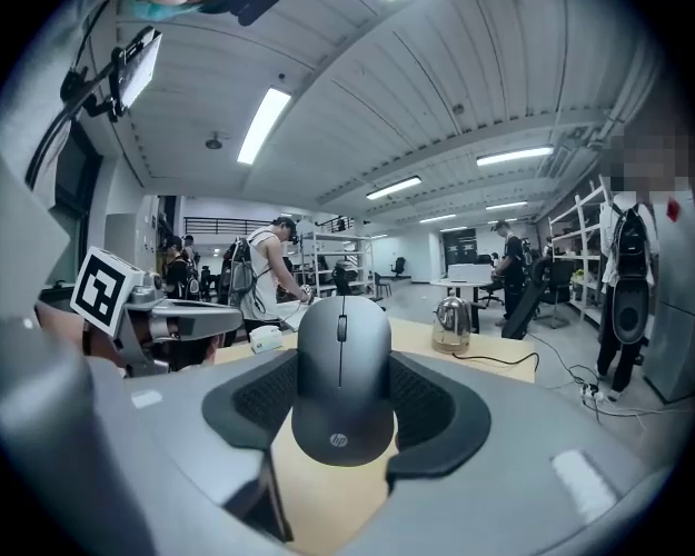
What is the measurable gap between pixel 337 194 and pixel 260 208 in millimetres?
2697

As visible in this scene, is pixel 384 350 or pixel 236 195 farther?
pixel 236 195

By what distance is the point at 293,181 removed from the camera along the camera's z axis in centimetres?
295.6

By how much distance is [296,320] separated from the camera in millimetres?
1108

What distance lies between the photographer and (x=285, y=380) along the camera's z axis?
7.9 cm

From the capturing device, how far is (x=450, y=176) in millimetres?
2858

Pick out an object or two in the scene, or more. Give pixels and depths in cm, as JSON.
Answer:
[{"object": "computer mouse", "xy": [343, 380], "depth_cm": 8.6}]

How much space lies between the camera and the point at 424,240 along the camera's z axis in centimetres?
503.3

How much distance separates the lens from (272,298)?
4.106 ft

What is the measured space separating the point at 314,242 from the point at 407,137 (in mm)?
2556

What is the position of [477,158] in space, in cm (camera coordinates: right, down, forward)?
(192.1, -171.3, 173.7)

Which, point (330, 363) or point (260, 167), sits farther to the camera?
point (260, 167)

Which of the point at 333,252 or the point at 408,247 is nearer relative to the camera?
the point at 333,252

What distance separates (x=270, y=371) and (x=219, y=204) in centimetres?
623.8

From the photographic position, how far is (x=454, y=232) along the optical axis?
4.832 m

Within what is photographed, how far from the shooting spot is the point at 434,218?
471.6 centimetres

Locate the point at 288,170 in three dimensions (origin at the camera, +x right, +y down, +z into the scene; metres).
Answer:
(-1.044, -1.890, 2.535)

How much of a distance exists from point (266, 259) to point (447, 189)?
167.87 inches
